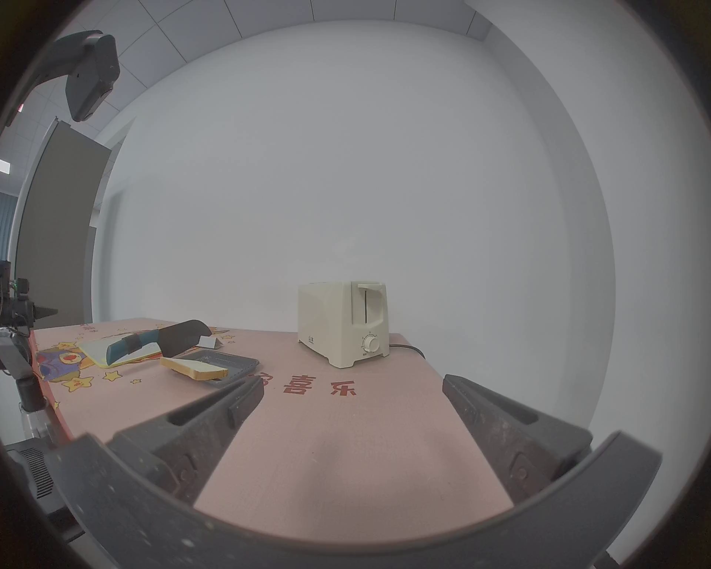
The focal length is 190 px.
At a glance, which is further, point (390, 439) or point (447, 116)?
point (447, 116)

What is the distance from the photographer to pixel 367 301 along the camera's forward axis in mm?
378

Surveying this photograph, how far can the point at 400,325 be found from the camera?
0.61m

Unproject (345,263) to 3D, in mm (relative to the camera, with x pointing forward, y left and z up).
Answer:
(611, 32, 65)

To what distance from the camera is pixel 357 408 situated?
0.20 metres

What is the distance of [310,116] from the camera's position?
0.62 metres

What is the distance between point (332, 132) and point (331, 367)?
2.580 ft

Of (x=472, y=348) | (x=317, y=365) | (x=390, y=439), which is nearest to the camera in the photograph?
(x=390, y=439)

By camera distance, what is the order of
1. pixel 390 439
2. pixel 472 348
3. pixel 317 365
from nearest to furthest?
1. pixel 390 439
2. pixel 317 365
3. pixel 472 348

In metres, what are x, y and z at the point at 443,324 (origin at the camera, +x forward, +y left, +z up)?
(0.602, -0.292, -0.134)

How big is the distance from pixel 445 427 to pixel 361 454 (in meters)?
0.09

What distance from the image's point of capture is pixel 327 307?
0.36m

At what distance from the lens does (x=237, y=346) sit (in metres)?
0.42

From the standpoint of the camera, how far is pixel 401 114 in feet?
2.02

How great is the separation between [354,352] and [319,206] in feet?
1.62

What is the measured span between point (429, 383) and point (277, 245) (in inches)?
23.39

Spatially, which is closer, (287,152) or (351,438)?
(351,438)

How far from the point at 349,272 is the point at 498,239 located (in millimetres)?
561

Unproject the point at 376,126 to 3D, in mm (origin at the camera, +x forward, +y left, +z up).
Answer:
(617, -83, 614)

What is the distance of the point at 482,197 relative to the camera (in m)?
0.60

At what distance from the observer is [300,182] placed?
623 millimetres

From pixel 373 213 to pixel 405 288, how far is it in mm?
267

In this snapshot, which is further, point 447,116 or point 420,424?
point 447,116
